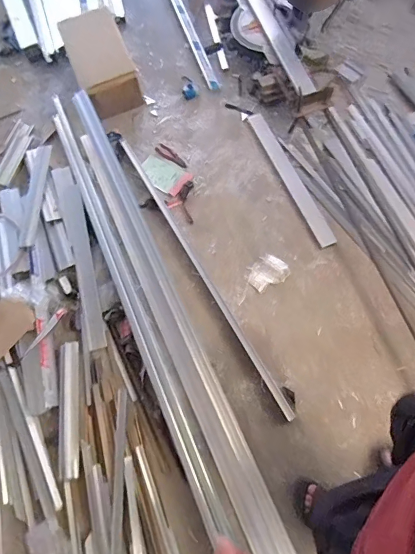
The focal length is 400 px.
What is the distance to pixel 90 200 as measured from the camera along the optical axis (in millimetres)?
1613

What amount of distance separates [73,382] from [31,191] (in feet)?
2.67

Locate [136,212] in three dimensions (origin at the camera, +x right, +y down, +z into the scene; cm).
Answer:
(-26.6, -24.1, 151.2)

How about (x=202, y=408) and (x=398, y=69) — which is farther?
(x=398, y=69)

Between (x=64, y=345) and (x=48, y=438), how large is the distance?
299 millimetres

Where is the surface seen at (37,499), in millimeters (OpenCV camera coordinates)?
(-513, 670, 1220)

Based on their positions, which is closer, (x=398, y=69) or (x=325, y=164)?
(x=325, y=164)

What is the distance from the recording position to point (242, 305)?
1426 mm

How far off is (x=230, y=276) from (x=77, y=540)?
0.94 meters

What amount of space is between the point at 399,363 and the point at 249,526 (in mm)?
674

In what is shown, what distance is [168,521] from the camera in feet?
3.90

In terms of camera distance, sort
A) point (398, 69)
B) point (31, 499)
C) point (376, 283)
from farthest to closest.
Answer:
point (398, 69) > point (376, 283) > point (31, 499)

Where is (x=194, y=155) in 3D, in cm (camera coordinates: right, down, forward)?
(-5.3, -51.0, 169.9)

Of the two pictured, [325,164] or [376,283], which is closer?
[376,283]

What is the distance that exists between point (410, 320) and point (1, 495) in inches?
55.05

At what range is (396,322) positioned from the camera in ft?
4.40

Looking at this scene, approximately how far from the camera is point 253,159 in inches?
64.96

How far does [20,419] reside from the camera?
1.31 m

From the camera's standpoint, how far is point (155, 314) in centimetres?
139.3

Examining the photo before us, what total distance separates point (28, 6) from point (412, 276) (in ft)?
7.38

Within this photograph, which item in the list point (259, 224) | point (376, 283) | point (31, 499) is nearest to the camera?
point (31, 499)

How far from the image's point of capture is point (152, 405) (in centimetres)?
129.1

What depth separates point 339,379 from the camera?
4.285ft
